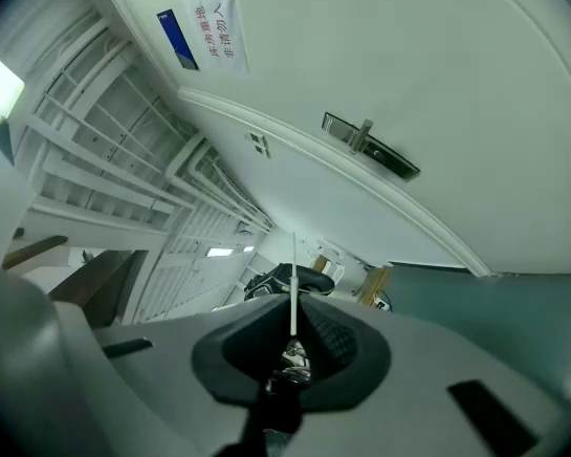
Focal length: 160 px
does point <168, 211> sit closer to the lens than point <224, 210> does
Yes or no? yes
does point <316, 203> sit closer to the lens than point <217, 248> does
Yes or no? yes
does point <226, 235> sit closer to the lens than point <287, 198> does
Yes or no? no
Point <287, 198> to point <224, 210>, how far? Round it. 4 ft
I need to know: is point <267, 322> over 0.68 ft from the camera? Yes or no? no
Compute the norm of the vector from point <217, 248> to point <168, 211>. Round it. 6 ft
